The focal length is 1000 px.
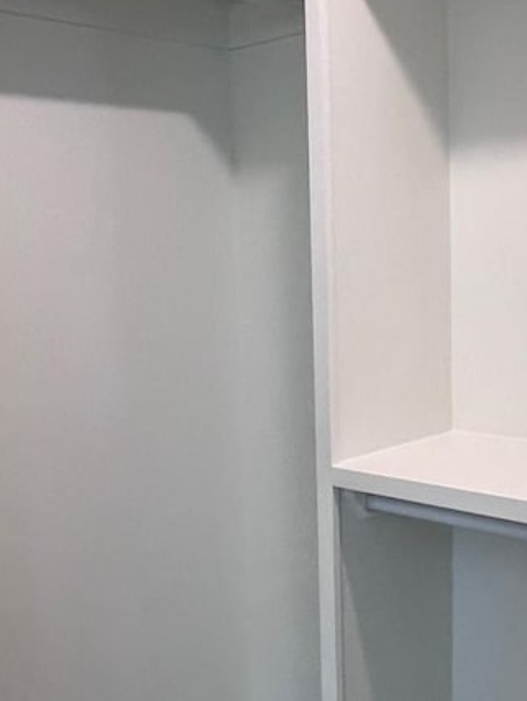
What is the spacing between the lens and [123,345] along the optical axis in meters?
2.39

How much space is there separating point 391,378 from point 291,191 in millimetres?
680

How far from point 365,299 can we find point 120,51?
0.88m

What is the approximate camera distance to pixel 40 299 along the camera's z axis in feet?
7.30

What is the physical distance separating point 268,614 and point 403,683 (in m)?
0.63

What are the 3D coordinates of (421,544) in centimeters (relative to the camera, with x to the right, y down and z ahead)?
(34, 42, 217)

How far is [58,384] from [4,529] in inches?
13.5

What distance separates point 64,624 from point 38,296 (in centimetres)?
76

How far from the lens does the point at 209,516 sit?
263 cm

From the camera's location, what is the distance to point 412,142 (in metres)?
2.07

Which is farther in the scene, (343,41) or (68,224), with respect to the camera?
(68,224)

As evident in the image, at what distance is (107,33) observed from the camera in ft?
7.58

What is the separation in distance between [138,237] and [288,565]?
94 cm

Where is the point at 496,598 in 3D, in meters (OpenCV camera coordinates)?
(0.51, 0.55, 2.19)

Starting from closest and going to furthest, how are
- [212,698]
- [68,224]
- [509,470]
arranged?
[509,470]
[68,224]
[212,698]

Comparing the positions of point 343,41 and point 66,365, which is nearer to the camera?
point 343,41

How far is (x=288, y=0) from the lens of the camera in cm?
234

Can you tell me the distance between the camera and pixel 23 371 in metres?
2.20

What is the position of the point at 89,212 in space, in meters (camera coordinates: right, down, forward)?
(-0.40, -0.31, 2.31)

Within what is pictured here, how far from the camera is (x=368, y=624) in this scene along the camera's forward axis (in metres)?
2.03

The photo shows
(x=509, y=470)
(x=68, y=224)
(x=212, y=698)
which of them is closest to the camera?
(x=509, y=470)

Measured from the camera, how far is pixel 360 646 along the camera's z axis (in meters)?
2.01

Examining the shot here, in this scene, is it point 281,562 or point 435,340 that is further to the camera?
point 281,562
